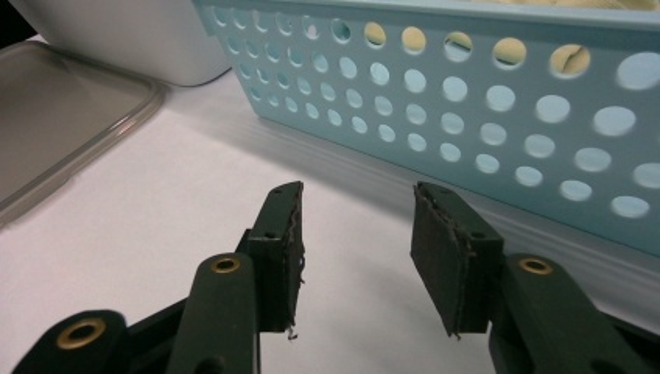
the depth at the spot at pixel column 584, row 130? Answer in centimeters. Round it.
10 cm.
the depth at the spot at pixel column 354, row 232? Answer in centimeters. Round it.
15 cm.
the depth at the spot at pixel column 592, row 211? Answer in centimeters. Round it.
12 cm.
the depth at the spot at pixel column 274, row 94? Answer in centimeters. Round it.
19 cm.
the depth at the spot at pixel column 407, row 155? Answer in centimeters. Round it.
16 cm.
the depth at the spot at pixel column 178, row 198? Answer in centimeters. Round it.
19 cm.
